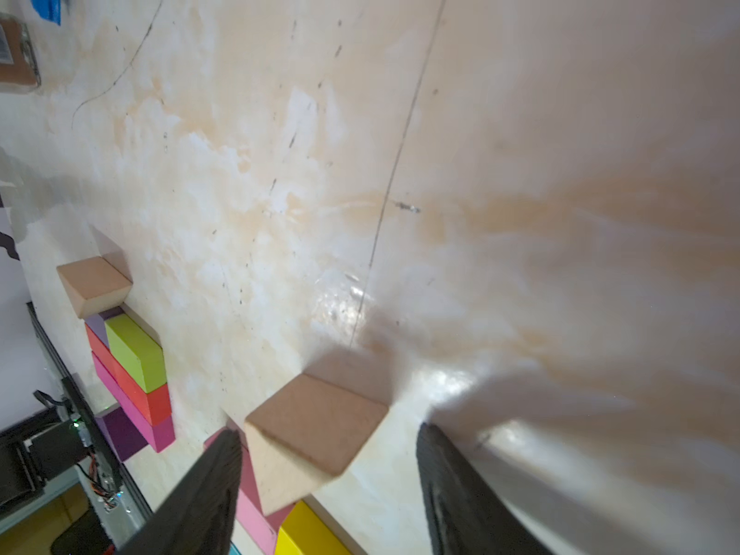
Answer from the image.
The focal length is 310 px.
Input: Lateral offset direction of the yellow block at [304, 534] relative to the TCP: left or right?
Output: Looks like left.
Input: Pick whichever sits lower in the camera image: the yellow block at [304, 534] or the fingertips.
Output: In the camera image, the yellow block at [304, 534] appears lower than the fingertips.
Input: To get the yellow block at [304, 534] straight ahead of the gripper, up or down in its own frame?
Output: Shift down.
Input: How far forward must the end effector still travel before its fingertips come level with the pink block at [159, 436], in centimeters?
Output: 9.9 cm.
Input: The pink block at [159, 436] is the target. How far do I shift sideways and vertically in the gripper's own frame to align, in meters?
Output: You'd move 0.134 m to the left and 0.132 m down.
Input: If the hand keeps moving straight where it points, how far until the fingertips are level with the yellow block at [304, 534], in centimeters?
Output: That'd be 1.4 cm.
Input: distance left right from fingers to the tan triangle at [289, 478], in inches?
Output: 0.5 in to the left, roughly.
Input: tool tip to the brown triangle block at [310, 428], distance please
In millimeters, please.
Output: Close to 8 mm.
